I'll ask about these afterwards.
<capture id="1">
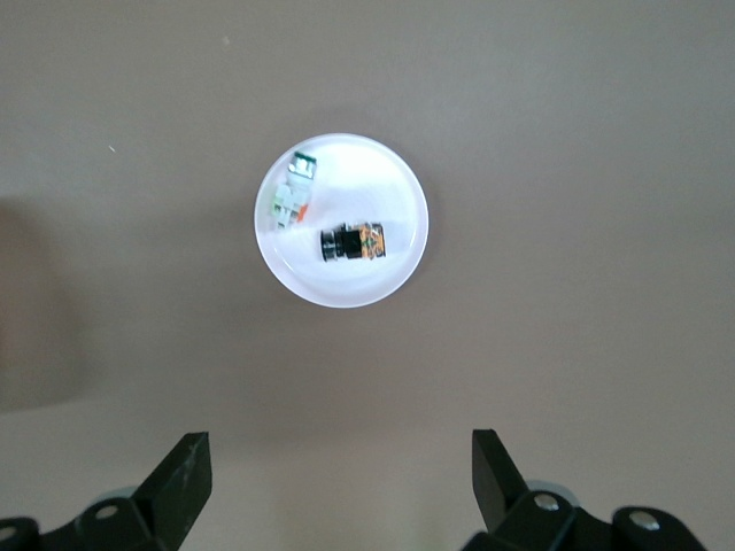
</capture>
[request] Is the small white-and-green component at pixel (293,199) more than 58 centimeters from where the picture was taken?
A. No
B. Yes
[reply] A.
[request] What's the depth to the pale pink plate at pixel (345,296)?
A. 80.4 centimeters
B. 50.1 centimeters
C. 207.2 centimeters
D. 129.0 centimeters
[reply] B.
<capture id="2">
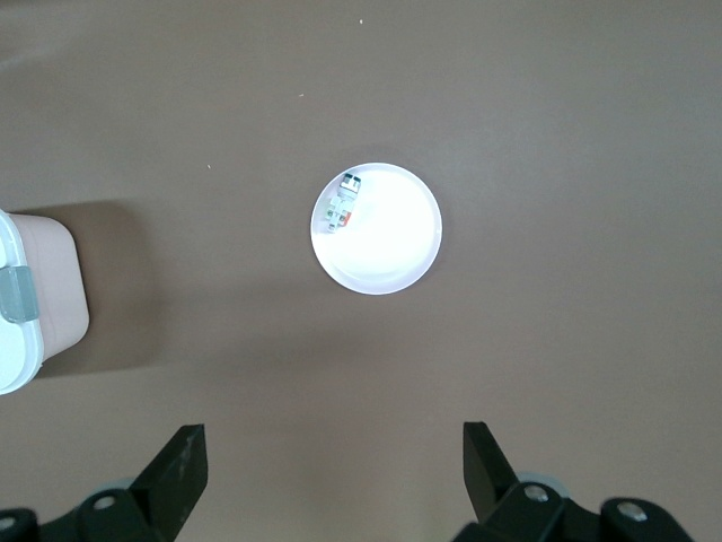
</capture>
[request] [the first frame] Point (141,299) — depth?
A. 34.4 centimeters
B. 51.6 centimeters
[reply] B.
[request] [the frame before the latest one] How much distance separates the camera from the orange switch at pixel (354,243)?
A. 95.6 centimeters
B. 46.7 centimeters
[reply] B.
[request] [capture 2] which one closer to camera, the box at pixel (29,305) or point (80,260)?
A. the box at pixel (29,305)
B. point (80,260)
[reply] A.
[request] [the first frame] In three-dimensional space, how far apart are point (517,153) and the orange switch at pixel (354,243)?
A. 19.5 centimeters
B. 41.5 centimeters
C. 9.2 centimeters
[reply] A.
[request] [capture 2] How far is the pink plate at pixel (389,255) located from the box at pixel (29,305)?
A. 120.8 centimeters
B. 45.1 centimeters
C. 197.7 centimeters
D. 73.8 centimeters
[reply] B.
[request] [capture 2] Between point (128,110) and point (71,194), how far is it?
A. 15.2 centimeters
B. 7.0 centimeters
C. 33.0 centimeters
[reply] A.
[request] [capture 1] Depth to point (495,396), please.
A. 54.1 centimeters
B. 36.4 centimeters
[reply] A.
